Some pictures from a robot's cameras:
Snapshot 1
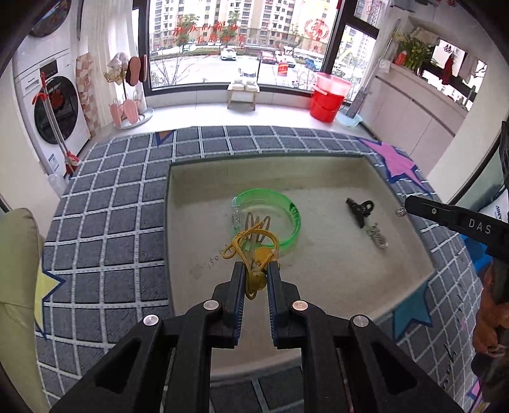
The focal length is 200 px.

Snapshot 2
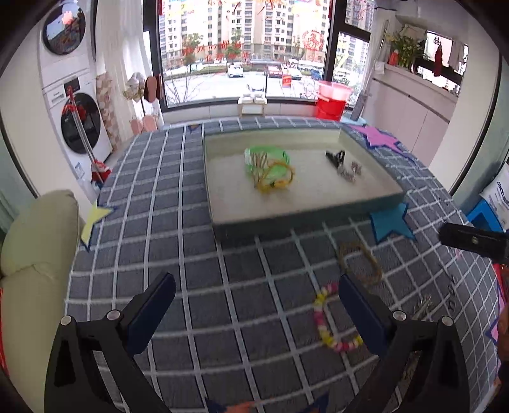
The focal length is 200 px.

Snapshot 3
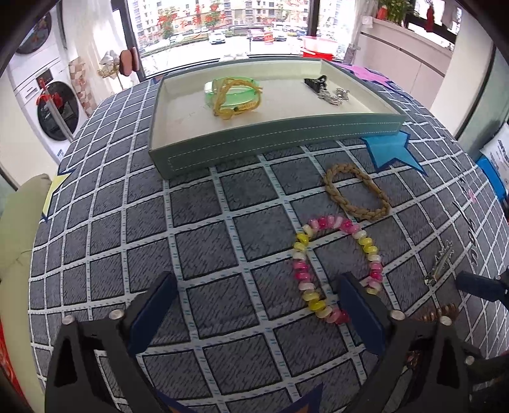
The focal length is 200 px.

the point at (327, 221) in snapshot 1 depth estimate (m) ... 0.22
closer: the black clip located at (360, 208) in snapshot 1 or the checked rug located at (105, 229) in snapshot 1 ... checked rug
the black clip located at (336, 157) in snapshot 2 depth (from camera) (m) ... 0.31
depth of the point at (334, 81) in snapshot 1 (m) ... 1.33
